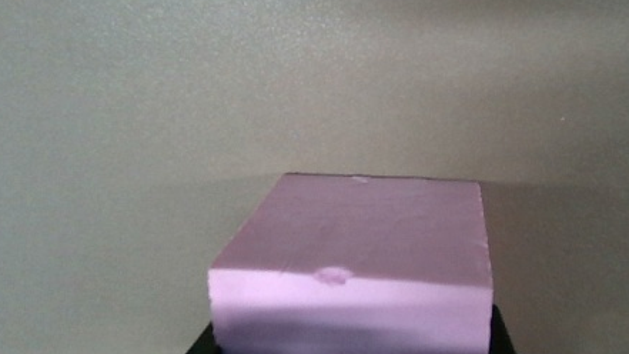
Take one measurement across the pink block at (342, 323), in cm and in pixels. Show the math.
Real span: about 6.3 cm
Endpoints: (214, 323), (488, 323)
Apparent span = 488 - 214 = 274 px
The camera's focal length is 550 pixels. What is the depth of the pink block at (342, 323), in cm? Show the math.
Depth = focal length * real span / apparent span = 550 * 6.3 / 274 = 12.6 cm
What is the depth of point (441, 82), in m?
0.163
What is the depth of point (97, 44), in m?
0.171
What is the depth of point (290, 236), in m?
0.137
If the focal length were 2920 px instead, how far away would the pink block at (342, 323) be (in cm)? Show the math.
Depth = focal length * real span / apparent span = 2920 * 6.3 / 274 = 67.1 cm
